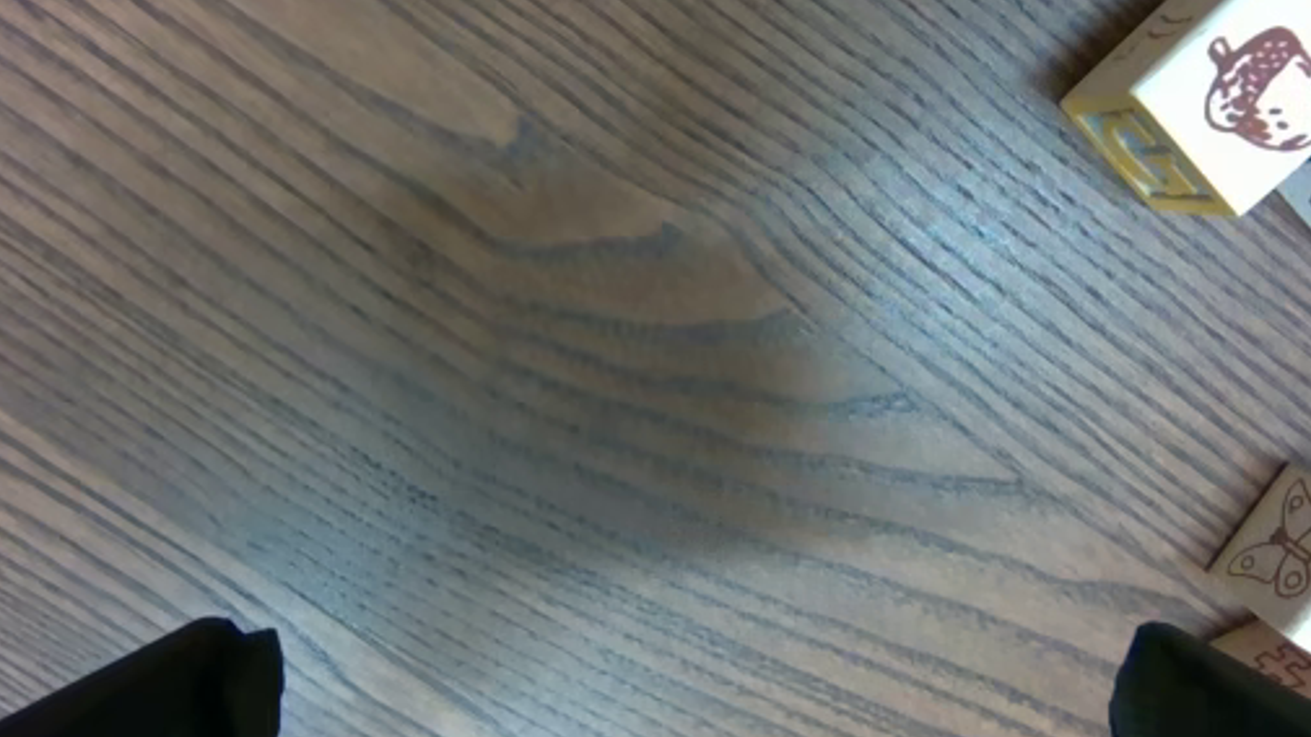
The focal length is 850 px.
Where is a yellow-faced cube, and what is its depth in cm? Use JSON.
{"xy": [1242, 76], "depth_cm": 13.8}
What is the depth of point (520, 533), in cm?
19.3
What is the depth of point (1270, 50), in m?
0.137
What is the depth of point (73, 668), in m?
0.203
